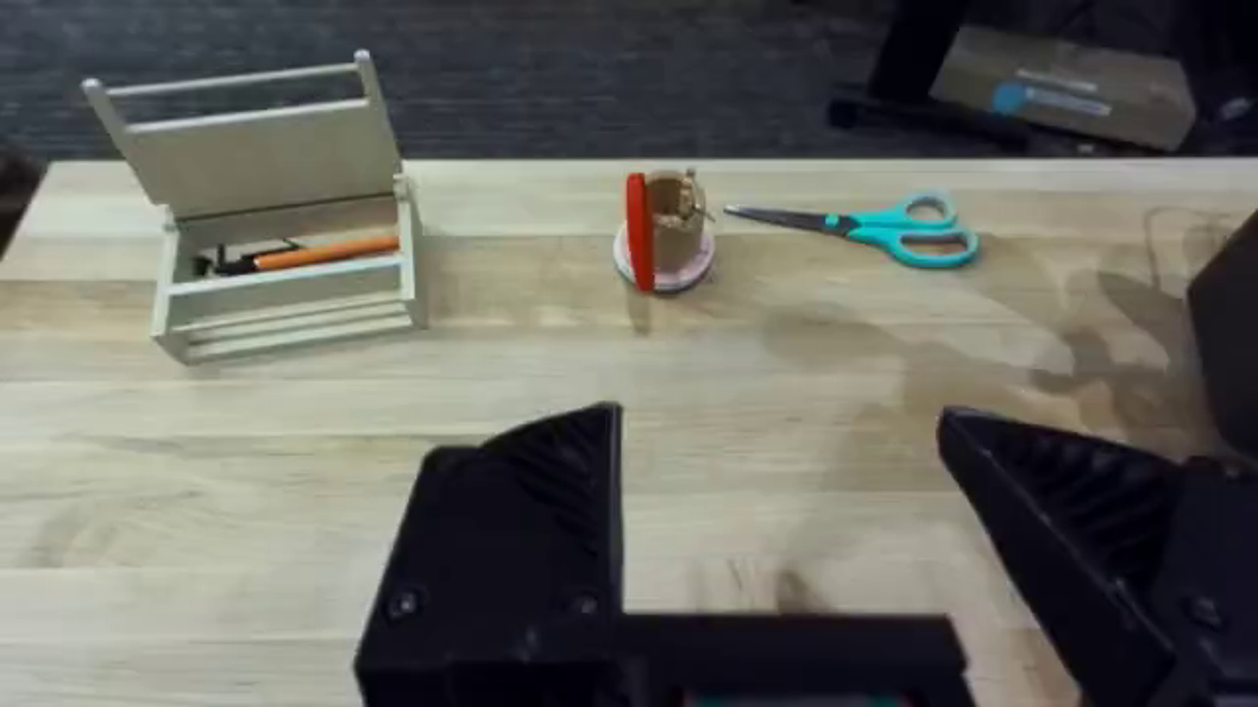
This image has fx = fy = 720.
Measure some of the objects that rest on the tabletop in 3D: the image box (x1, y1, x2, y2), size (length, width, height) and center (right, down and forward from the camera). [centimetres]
- white wooden box: [83, 51, 425, 363]; [19.6, 15.6, 11.4]; [-26.3, -9.7, 53.6] cm

